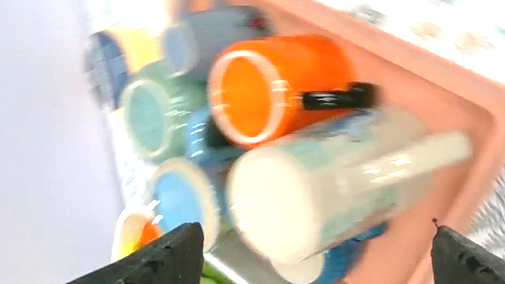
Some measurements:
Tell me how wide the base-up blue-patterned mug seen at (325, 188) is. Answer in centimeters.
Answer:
7.5 cm
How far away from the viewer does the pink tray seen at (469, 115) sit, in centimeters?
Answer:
34.5 cm
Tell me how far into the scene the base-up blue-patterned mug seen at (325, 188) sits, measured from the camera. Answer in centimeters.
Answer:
26.8 cm
